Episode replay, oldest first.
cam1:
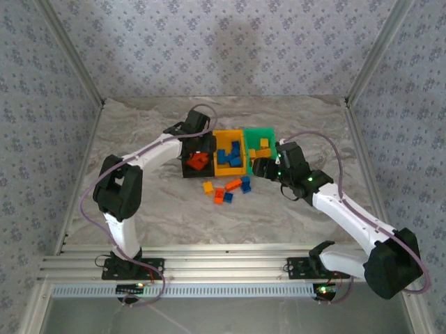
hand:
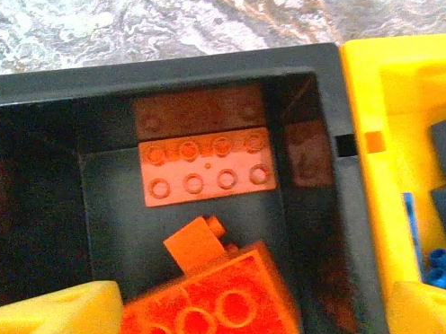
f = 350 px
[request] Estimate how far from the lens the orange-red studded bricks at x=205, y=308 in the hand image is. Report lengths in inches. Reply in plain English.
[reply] The depth is 4.9 inches.
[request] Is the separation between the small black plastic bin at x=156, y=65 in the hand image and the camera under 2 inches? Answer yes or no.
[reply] No
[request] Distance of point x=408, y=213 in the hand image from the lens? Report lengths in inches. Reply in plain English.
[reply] Maybe 6.3 inches.
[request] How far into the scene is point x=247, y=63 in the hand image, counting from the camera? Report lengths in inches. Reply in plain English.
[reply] It's 4.4 inches away.
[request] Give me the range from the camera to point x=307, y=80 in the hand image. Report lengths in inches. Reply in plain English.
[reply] The depth is 4.6 inches.
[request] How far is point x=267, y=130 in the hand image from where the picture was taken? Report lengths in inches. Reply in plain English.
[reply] Point x=267, y=130 in the hand image sits about 6.9 inches away.
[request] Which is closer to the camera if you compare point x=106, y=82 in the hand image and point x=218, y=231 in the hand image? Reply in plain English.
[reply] Point x=106, y=82 in the hand image, I think.
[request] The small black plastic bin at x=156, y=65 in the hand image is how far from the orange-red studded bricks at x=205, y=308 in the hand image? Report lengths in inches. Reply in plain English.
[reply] About 3.3 inches.
